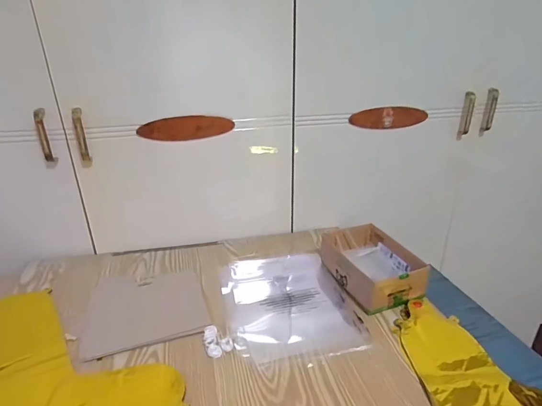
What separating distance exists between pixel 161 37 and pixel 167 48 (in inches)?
0.91

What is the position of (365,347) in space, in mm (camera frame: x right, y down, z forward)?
(147, 225, 553)

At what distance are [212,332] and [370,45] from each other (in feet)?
2.80

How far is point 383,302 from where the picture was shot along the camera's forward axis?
61.5cm

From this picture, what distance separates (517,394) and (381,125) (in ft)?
1.88

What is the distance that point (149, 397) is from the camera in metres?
0.47

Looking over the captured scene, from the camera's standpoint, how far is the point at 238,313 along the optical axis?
626 millimetres

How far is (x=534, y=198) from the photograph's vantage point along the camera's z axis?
1348mm

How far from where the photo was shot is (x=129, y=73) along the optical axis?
730mm

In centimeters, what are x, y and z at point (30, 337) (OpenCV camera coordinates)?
(-38.7, 21.6, 57.1)

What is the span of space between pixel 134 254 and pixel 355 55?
2.634 feet

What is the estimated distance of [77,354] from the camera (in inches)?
21.38

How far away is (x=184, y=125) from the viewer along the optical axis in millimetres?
725

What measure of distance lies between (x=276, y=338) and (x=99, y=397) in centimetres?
26.2

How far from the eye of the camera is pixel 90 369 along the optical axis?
0.52 m

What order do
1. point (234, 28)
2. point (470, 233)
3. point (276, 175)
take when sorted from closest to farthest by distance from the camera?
point (234, 28), point (276, 175), point (470, 233)

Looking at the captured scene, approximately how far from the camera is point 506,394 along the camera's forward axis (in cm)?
46.9

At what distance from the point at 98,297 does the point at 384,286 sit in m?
0.52

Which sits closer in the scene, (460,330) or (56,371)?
(56,371)

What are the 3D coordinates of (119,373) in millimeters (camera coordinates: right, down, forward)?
(-218, 246, 511)

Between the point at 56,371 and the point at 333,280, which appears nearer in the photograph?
the point at 56,371

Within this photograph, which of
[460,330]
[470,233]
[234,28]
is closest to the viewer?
[460,330]

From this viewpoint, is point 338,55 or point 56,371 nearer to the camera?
point 56,371
